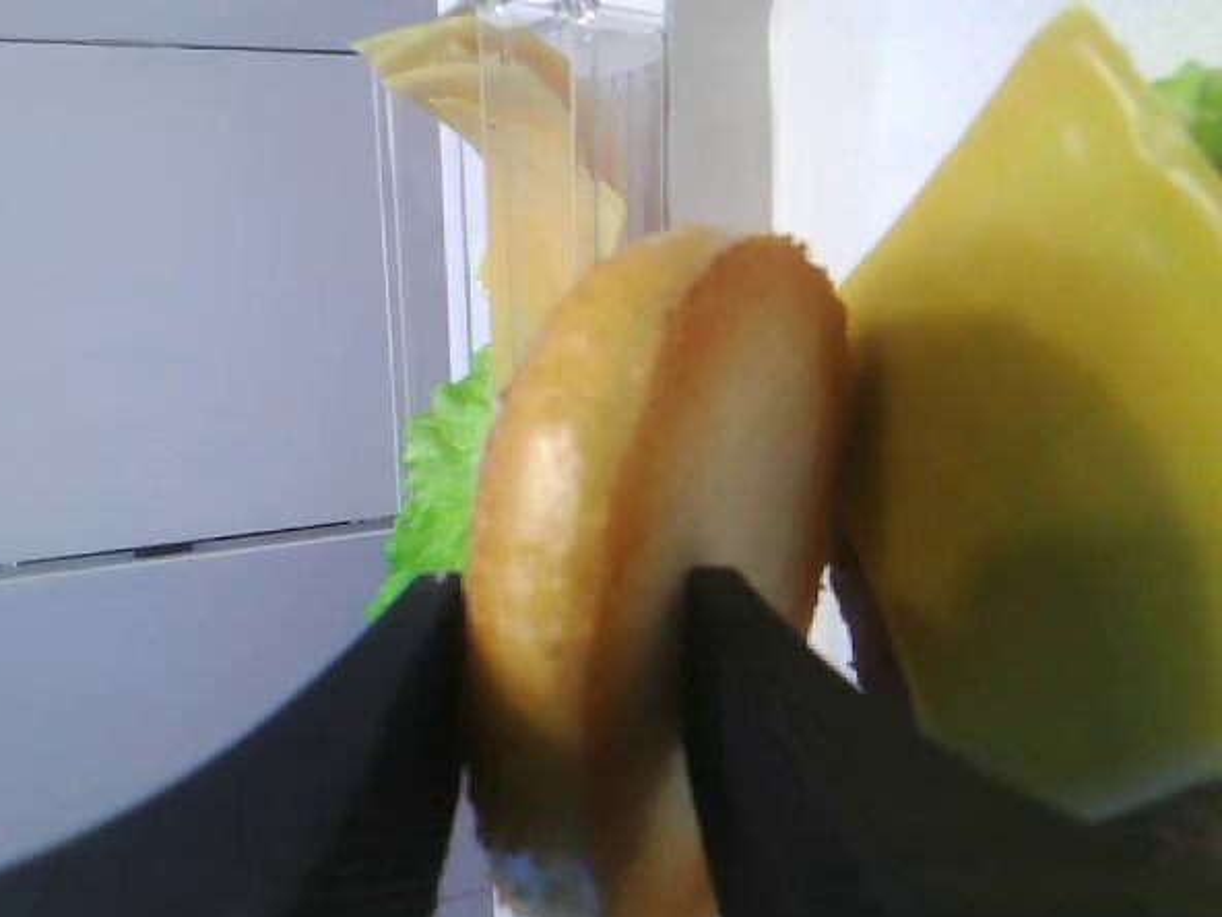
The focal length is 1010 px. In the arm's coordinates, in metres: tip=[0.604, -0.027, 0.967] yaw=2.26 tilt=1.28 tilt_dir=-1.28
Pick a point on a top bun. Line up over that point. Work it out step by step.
Top bun: pixel (645, 599)
Going straight down, the gripper lands at: (967, 652)
Gap right in the picture ≈ 0.016 m (measured in the arm's xy plane; from this camera angle, the point appears left of the landing spot)
Gap up in the picture ≈ 0.011 m
Picture right, in the arm's axes = (cos(yaw), sin(yaw)) = (cos(2.26), sin(2.26)) = (-0.636, 0.772)
Picture up, in the arm's axes = (-sin(yaw), cos(yaw)) = (-0.772, -0.636)
Move = gap right × picture right + gap up × picture up = 0.016 × (-0.636, 0.772) + 0.011 × (-0.772, -0.636) = (-0.019, 0.005) m
New position = tip + move = (0.604, -0.027) + (-0.019, 0.005) = (0.585, -0.022) m
Distance to move = √((-0.019)² + 0.005²) = 0.01965 m
Lined up to begin with (within 0.02 m)? 0.01965 < 0.02, so yes
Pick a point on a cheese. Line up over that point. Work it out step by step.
Cheese: pixel (1026, 560)
Going straight down, the gripper lands at: (967, 652)
Gap right in the picture ≈ 0.011 m
Gap up in the picture ≈ 0.014 m
Picture right, in the arm's axes = (cos(yaw), sin(yaw)) = (cos(2.26), sin(2.26)) = (-0.636, 0.772)
Picture up, in the arm's axes = (-sin(yaw), cos(yaw)) = (-0.772, -0.636)
Move = gap right × picture right + gap up × picture up = 0.011 × (-0.636, 0.772) + 0.014 × (-0.772, -0.636) = (-0.018, 0.000) m
New position = tip + move = (0.604, -0.027) + (-0.018, 0.000) = (0.586, -0.027) m
Distance to move = √((-0.018)² + 0.000²) = 0.018 m
Lined up to begin with (within 0.02 m)? 0.018 < 0.02, so yes
